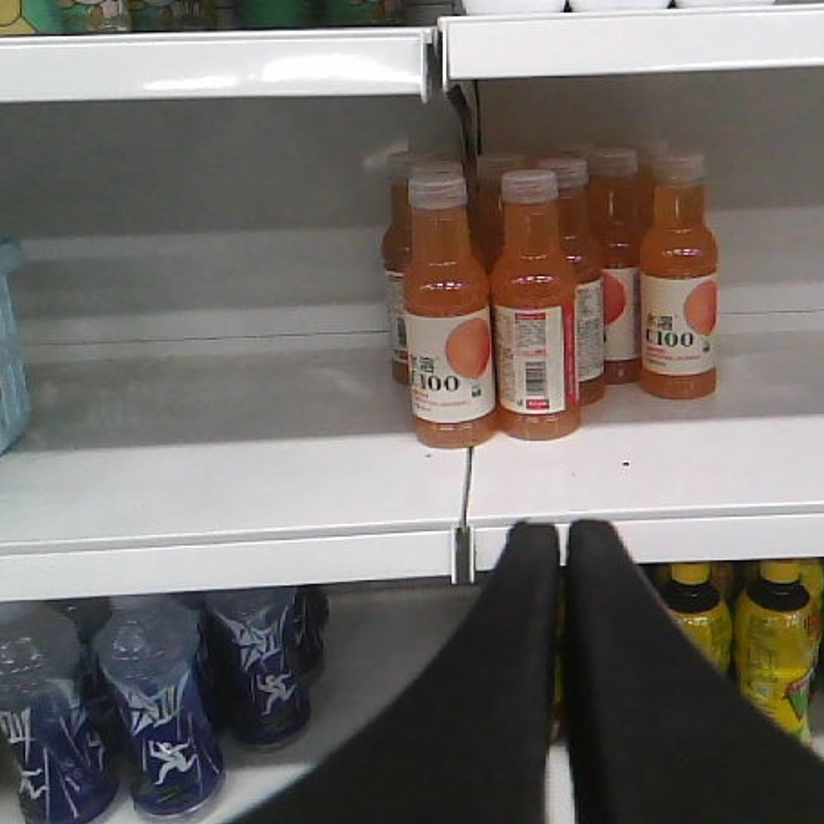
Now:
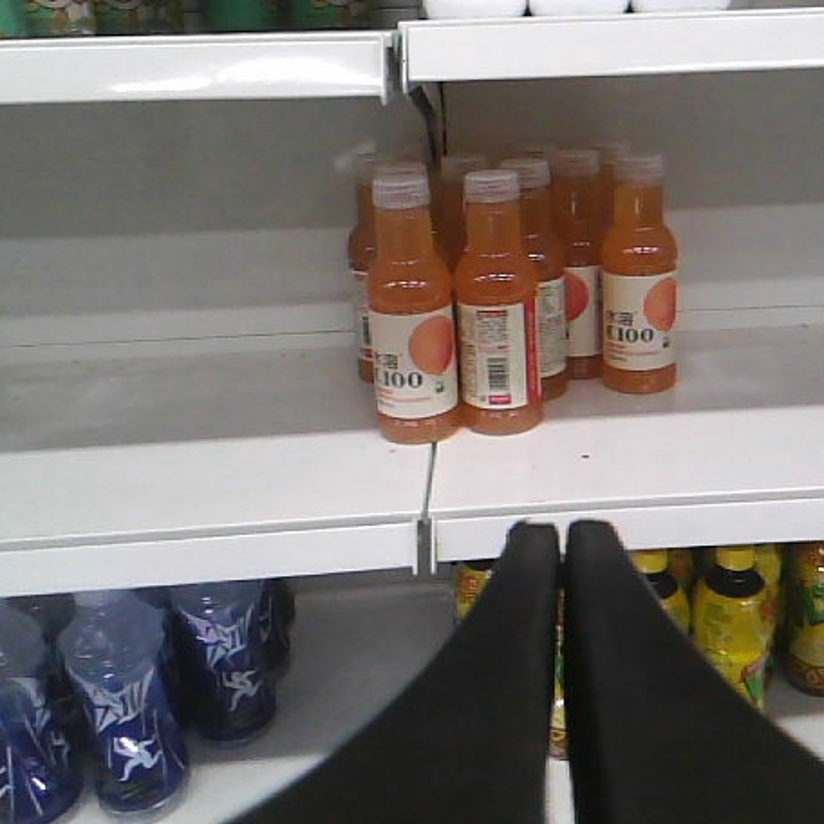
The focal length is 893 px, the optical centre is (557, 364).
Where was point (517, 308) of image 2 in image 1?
[555, 310]
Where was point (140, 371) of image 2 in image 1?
[176, 372]
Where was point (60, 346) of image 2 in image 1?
[98, 346]
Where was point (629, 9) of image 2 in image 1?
[672, 5]
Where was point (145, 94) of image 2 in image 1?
[181, 94]
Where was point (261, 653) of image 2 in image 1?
[295, 656]
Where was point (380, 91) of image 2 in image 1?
[419, 89]
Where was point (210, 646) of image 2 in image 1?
[245, 648]
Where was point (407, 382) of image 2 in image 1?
[443, 385]
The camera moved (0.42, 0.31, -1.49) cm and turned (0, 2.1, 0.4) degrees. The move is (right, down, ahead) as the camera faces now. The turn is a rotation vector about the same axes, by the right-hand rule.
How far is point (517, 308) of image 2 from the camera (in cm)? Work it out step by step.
In image 1: (555, 310)
Lens distortion: small
With the camera's turn undone = (555, 310) rotated by (0, -2.1, -0.4) degrees = (522, 310)
Shift in x = 522 - 517 = 5 px, too small to triangulate
Depth ~ 65.5 cm
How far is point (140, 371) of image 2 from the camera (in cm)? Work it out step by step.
In image 1: (176, 372)
Lens distortion: small
With the camera's turn undone = (176, 372) rotated by (0, -2.1, -0.4) degrees = (137, 375)
Shift in y = 375 - 371 = 4 px, too small to triangulate
Depth ~ 83.0 cm
